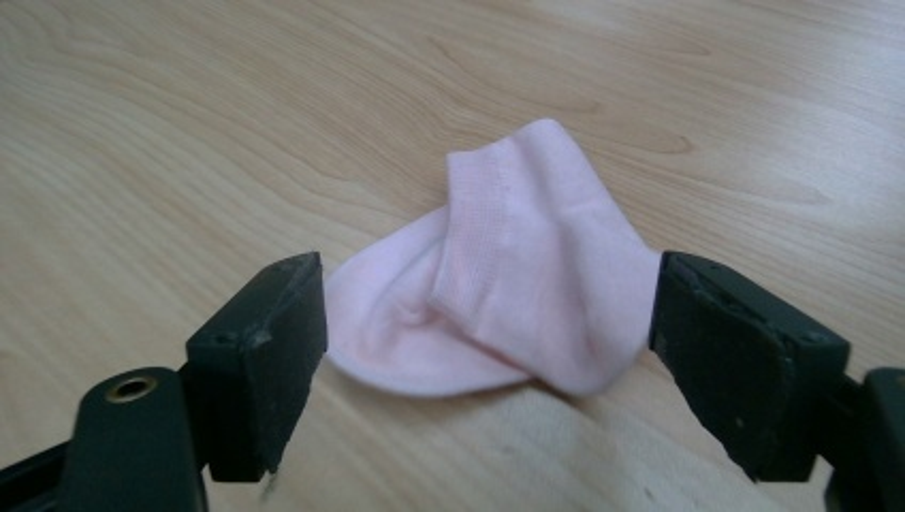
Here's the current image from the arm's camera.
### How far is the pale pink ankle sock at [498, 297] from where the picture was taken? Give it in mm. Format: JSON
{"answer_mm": 144}

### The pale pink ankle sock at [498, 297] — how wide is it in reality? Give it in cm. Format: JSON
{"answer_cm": 9.2}

